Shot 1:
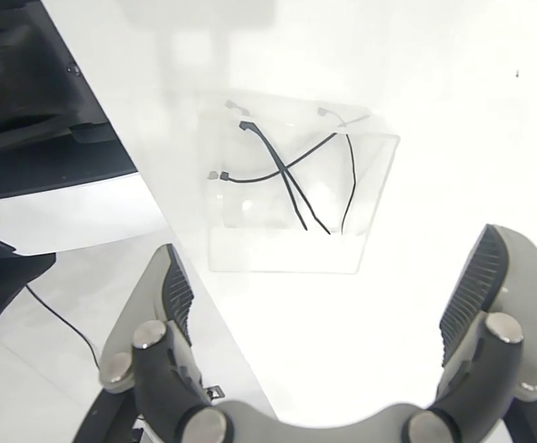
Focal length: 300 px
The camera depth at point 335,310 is 26.8 centimetres.
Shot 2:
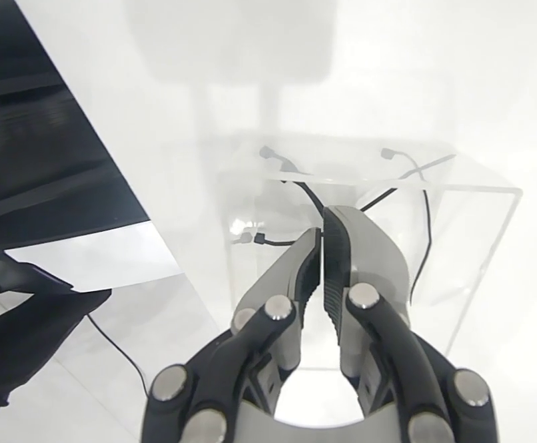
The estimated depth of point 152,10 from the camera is 11.1 centimetres.
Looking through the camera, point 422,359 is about 6.5 centimetres away.
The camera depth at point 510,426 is 21.0 centimetres.
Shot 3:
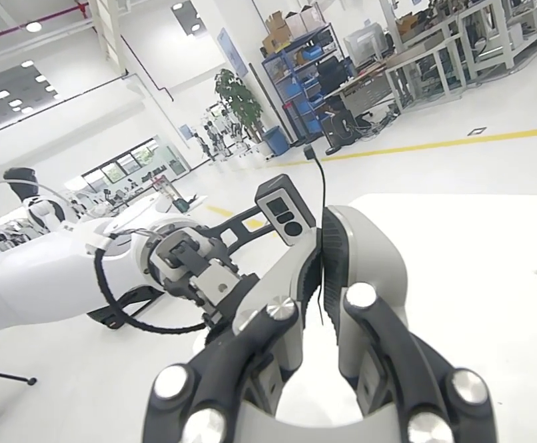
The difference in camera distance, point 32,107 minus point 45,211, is 387.3 centimetres.
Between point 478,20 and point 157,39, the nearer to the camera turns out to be point 478,20.
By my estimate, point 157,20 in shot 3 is 650.8 centimetres from the camera.
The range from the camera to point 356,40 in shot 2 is 10.4 centimetres.
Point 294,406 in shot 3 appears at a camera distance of 39.5 centimetres.
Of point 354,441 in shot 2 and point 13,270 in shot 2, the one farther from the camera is point 13,270 in shot 2.
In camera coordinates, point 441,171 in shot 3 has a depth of 208.1 centimetres.
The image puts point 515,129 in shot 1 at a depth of 16.9 centimetres.
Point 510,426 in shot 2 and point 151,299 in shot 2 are 111.0 centimetres apart.
